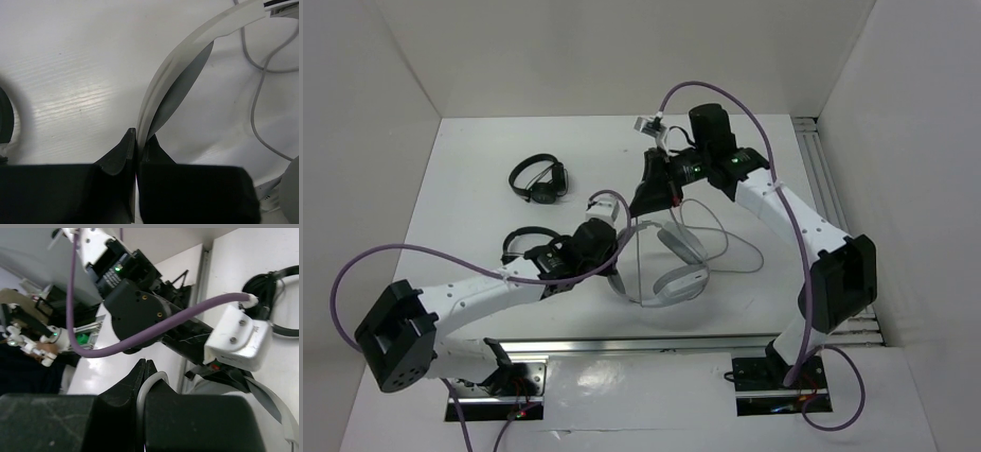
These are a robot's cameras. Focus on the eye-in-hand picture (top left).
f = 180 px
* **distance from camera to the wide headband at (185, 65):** 95 mm
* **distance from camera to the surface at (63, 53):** 218 mm
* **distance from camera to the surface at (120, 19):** 228 mm
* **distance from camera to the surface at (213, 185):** 33 mm
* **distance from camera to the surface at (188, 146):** 256 mm
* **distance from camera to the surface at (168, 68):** 101 mm
